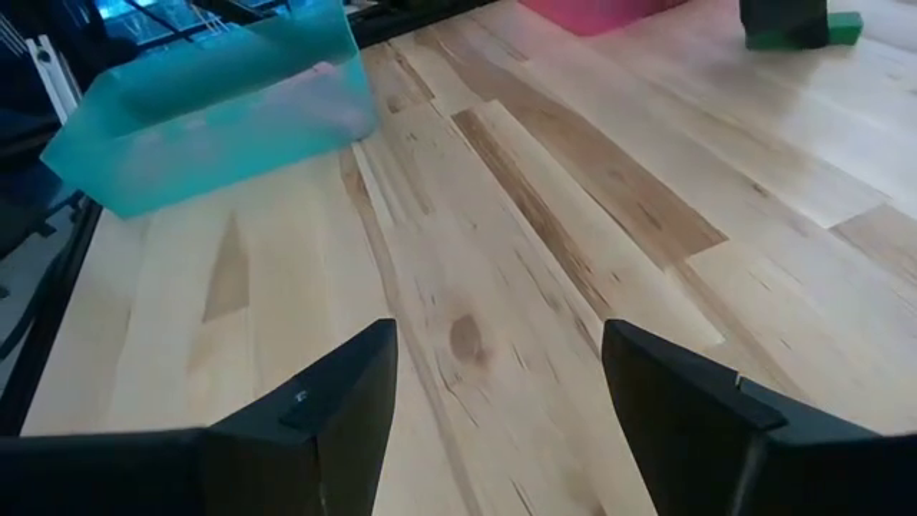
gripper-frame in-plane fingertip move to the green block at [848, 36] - Right by 28.1 cm / up by 9.1 cm.
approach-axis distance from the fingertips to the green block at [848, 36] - 29.8 cm.
